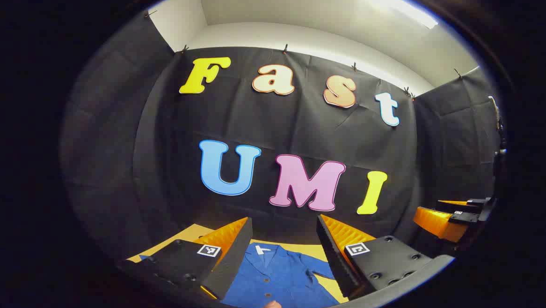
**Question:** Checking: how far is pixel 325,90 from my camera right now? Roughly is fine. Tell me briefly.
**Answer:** The distance from the camera to pixel 325,90 is 73cm.

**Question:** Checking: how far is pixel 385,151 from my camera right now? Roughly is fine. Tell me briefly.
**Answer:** The distance from the camera to pixel 385,151 is 69cm.

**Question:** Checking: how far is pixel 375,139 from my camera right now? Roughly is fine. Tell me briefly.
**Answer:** The distance from the camera to pixel 375,139 is 69cm.

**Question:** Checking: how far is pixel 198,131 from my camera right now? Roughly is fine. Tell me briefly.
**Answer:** The distance from the camera to pixel 198,131 is 75cm.

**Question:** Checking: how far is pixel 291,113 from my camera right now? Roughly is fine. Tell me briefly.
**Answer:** The distance from the camera to pixel 291,113 is 73cm.

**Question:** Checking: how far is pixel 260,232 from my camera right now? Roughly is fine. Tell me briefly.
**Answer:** The distance from the camera to pixel 260,232 is 75cm.

